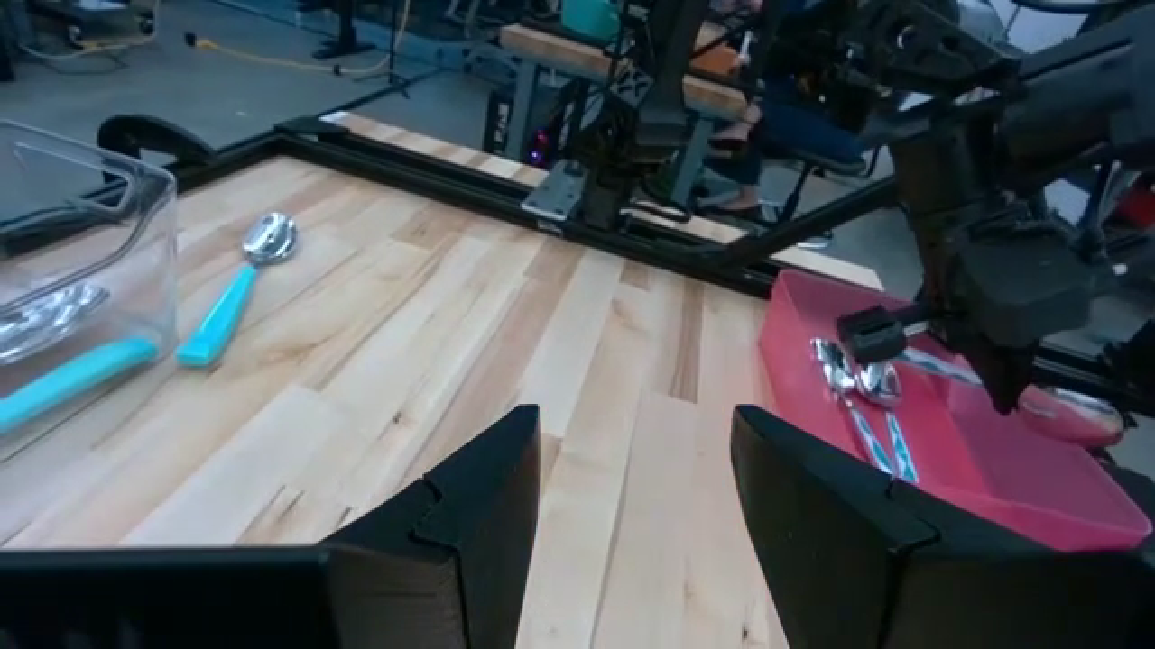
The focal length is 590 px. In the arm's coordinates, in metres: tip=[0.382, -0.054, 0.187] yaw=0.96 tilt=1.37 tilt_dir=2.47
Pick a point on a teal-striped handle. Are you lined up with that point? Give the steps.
Teal-striped handle: pixel (203, 348)
Spot straight below the gripper: below the picture
Error right in the picture ≈ -0.206 m
Error up in the picture ≈ 0.214 m
Picture right, in the arm's axes = (cos(yaw), sin(yaw)) = (cos(0.96), sin(0.96)) = (0.574, 0.819)
Picture up, in the arm's axes = (-sin(yaw), cos(yaw)) = (-0.819, 0.574)
Move = error right * picture right + error up * picture up = -0.206 * (0.574, 0.819) + 0.214 * (-0.819, 0.574) = (-0.294, -0.046) m
Goal = tip + move = (0.382, -0.054) + (-0.294, -0.046) = (0.088, -0.100) m
Length of the move = sqrt((-0.294)^2 + (-0.046)^2) = 0.298 m
Lined up (within 0.02 m)? 0.298 >= 0.02, so no
